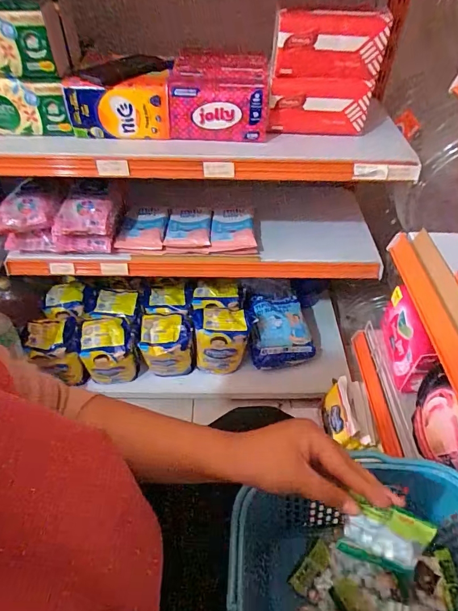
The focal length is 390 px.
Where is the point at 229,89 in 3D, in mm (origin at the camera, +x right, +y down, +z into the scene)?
(2, -400, 718)

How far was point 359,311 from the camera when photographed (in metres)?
1.240

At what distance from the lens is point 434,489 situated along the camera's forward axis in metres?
0.477

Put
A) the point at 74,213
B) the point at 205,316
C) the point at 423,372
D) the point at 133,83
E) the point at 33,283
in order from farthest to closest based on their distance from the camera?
1. the point at 33,283
2. the point at 205,316
3. the point at 74,213
4. the point at 133,83
5. the point at 423,372

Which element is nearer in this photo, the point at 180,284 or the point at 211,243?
the point at 211,243

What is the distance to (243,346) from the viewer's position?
1050mm

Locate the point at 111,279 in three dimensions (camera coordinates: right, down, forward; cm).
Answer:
(-36.4, -8.0, 120.2)

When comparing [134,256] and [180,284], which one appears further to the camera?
[180,284]

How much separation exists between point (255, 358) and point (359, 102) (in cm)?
68.8

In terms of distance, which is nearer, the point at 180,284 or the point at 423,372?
the point at 423,372

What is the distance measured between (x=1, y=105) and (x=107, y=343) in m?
0.556

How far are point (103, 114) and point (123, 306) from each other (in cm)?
53.9

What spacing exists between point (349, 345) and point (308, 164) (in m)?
0.737

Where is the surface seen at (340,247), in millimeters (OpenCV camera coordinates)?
(306, -159, 1066)

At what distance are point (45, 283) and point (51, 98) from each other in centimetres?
58.1

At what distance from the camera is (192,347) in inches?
41.28

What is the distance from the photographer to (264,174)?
751 millimetres

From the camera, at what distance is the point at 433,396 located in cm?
62.3

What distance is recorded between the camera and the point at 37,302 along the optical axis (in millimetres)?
1099

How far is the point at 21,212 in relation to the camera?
2.824 ft

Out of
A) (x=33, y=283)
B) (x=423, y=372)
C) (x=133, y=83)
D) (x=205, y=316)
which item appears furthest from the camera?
(x=33, y=283)

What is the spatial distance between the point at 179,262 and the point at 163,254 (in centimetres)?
4.2

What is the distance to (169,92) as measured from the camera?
0.727 m
